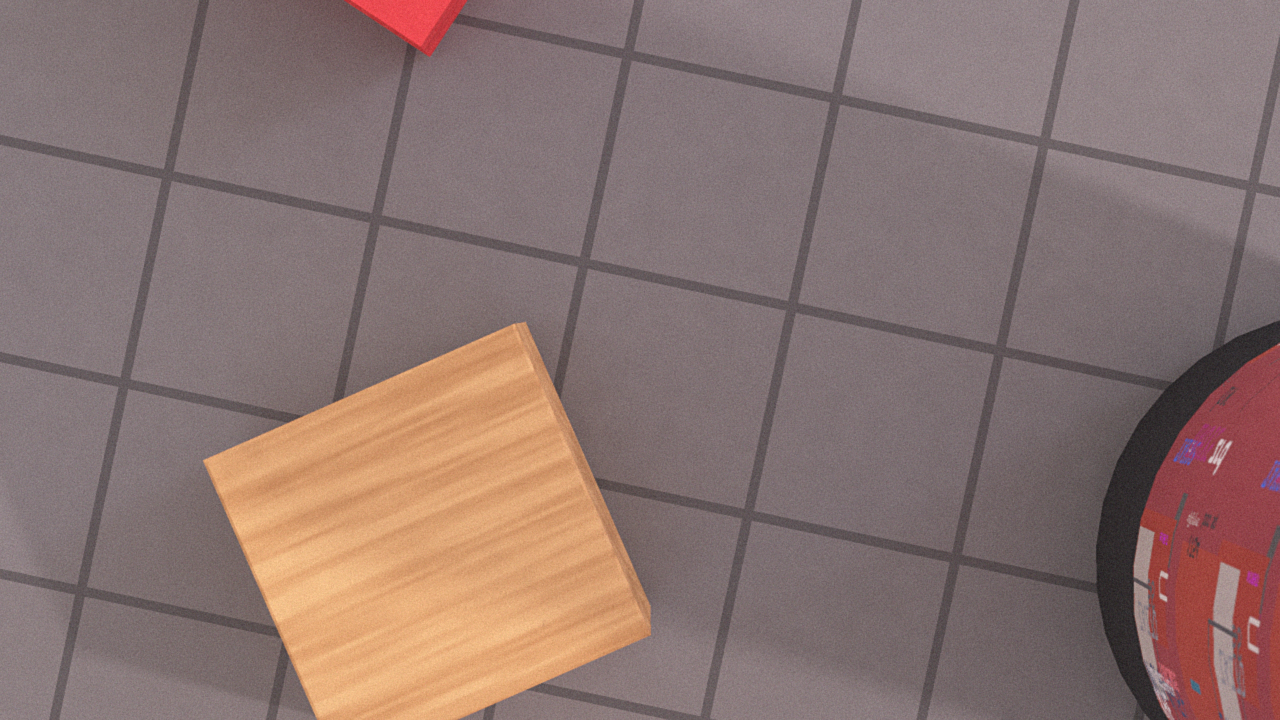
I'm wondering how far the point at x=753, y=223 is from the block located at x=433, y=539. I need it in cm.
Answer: 7.9 centimeters
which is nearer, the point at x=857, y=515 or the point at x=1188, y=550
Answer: the point at x=1188, y=550
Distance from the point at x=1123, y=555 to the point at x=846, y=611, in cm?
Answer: 4.8 centimeters
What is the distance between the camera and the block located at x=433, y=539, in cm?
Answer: 46.7 centimeters
